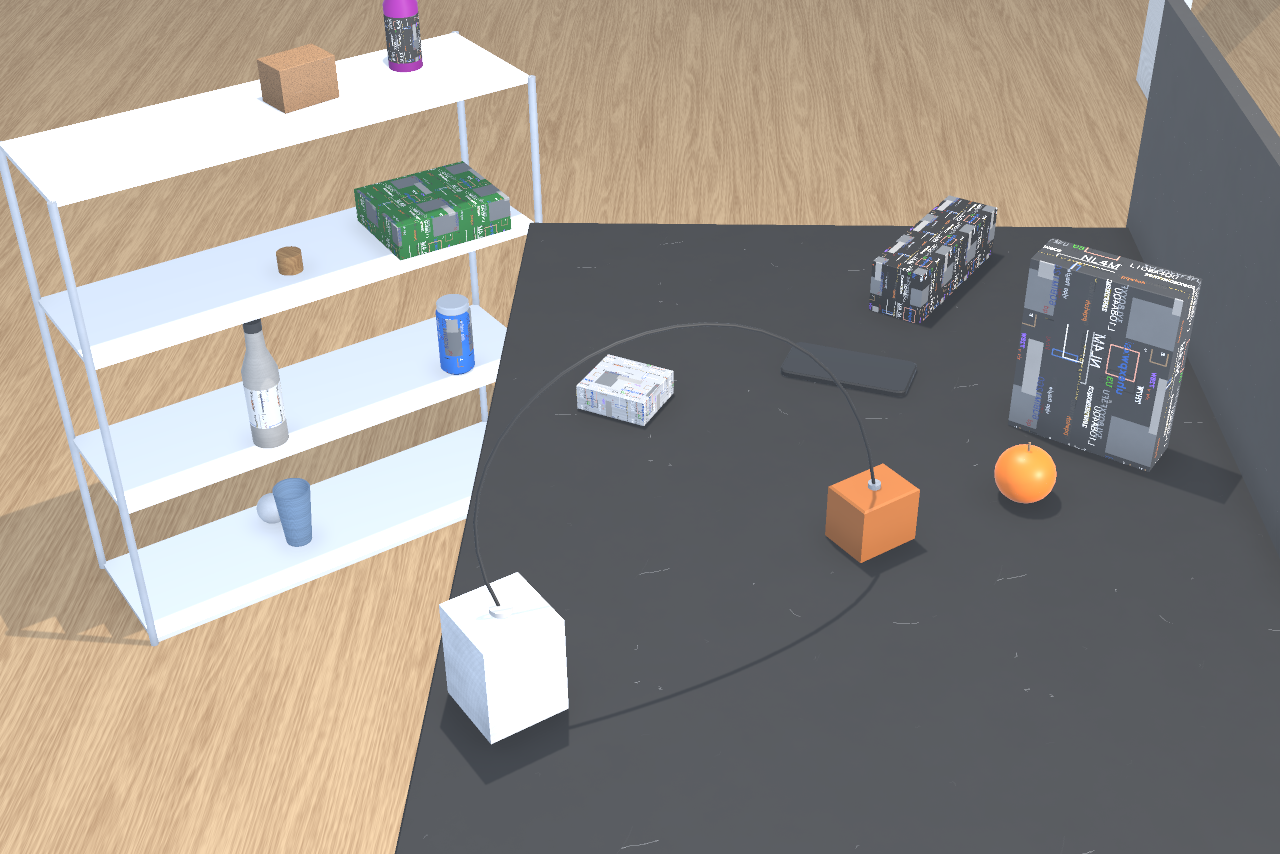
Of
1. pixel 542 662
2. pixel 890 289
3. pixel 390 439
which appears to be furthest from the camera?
pixel 390 439

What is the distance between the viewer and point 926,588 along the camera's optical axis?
1.565 metres

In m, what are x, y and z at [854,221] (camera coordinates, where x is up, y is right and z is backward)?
(0.508, 0.530, -4.020)

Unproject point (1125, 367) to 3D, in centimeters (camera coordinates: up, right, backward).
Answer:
(6.1, 50.0, -167.7)

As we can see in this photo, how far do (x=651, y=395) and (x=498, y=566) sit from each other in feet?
0.998

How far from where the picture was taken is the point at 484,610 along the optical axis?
1383 mm

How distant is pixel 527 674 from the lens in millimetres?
1380

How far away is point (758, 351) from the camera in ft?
6.342

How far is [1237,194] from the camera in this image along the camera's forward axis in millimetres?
1740

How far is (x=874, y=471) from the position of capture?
1617 mm

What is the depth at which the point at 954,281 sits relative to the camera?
6.688ft

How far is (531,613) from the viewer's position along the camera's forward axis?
1.379 m

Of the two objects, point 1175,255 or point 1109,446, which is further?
point 1175,255

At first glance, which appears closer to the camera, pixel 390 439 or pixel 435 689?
pixel 435 689

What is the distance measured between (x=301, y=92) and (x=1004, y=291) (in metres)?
1.160

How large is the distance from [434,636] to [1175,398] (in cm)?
143.5

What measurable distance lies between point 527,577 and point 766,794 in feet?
1.173

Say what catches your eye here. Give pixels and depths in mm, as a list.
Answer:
- box (625,389): 1809 mm
